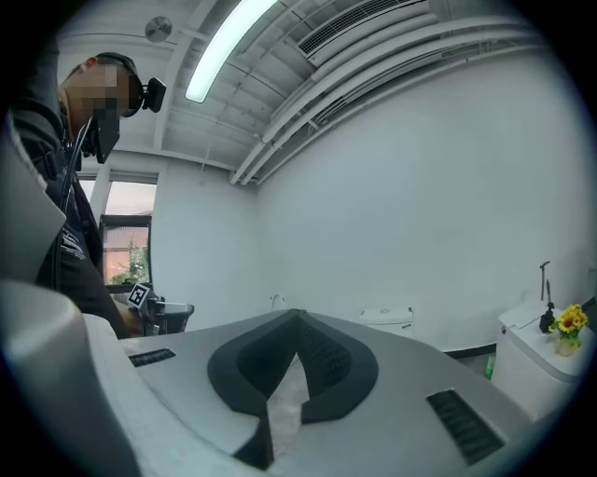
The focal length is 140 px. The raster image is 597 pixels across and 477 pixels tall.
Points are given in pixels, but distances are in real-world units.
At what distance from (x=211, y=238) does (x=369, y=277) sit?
2064 millimetres

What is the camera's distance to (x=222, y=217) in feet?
6.564

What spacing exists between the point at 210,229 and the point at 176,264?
662mm

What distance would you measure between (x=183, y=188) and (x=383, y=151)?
2.591m

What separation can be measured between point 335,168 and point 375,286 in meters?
1.354

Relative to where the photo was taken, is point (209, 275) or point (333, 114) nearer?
point (333, 114)

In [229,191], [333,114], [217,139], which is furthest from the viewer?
[229,191]

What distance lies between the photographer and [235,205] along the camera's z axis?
2196 mm

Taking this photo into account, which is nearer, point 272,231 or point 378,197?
point 378,197

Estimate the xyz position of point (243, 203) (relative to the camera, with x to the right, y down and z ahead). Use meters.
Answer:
(-0.961, -0.592, 2.311)

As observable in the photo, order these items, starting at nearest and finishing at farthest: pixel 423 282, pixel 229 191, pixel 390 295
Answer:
pixel 423 282 < pixel 390 295 < pixel 229 191

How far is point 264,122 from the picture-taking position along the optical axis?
160.9 cm

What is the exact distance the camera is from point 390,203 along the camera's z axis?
114.4 centimetres

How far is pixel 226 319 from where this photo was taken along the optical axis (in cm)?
167.6

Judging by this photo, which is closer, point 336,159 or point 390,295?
point 390,295

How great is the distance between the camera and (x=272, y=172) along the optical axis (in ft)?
7.380

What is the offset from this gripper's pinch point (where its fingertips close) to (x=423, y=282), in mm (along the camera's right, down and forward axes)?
(1078, 336, 836)

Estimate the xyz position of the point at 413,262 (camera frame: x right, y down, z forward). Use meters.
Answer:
(0.993, 0.215, 1.014)

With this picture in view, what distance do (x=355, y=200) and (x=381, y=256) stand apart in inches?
24.18

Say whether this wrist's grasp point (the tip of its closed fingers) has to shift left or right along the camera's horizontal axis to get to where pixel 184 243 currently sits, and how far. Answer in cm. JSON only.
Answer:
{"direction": "left", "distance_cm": 151.6}

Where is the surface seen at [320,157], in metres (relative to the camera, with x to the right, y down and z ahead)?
(0.269, -1.015, 1.637)

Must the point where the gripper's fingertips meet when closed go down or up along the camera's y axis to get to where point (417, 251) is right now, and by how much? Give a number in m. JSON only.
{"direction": "down", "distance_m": 0.063}

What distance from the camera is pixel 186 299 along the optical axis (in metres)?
1.412

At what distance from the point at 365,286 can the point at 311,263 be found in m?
0.694

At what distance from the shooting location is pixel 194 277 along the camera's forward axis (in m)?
1.557

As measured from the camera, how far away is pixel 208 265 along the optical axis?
171.5 centimetres

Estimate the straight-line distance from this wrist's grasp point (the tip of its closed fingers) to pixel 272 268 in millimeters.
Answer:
2203
